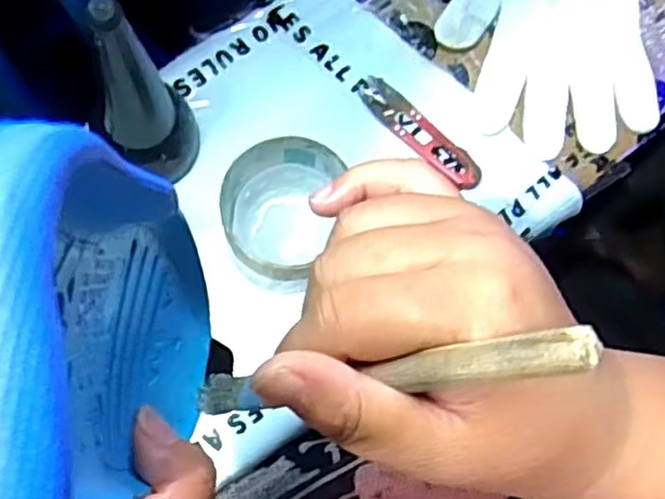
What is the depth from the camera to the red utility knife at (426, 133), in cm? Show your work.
Edge pixels: (359, 81), (477, 186)
Physical size across the line of sight ≈ 10.8 cm
Size in the image = sqrt((477 - 359)^2 + (186 - 81)^2) = 158 px
Focal length ≈ 690 px
Depth = focal length * physical size / size in the image = 690 * 10.8 / 158 = 47.2 cm
